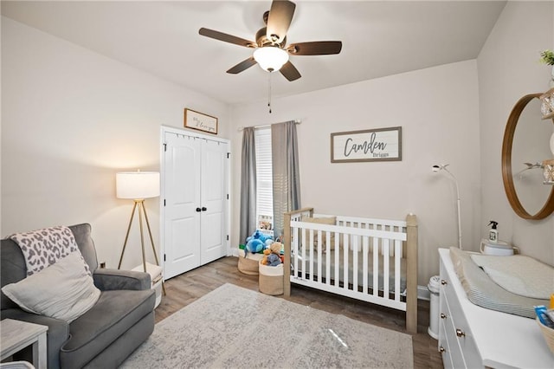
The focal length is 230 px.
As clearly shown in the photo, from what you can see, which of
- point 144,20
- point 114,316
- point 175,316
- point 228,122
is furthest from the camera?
point 228,122

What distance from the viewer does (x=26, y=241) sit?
1573mm

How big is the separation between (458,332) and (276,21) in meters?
1.97

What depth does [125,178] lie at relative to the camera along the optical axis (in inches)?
91.9

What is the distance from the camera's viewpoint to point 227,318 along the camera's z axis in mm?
2232

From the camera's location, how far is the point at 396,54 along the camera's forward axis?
234 centimetres

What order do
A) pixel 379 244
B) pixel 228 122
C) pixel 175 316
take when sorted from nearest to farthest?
1. pixel 175 316
2. pixel 379 244
3. pixel 228 122

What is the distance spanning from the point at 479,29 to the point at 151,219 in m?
3.87

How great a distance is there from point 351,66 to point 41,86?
9.88 feet

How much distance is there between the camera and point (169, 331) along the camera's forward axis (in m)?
2.04

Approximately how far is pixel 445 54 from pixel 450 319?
95.6 inches

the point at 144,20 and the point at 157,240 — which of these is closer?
the point at 144,20

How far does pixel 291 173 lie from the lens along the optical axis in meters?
3.46

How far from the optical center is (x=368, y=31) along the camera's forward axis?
6.49 feet

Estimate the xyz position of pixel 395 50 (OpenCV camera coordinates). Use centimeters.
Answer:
(117, -132, 228)

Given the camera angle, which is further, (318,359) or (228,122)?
(228,122)

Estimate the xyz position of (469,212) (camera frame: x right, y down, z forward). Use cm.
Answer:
(205, 30, 245)

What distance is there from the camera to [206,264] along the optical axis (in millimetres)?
3682

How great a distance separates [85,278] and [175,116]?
222cm

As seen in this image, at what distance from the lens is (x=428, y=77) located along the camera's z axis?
8.63 ft

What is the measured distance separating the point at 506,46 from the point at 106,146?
12.0 ft

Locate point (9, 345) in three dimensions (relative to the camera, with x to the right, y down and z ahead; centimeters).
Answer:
(-123, 74, 106)

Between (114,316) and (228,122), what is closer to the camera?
(114,316)
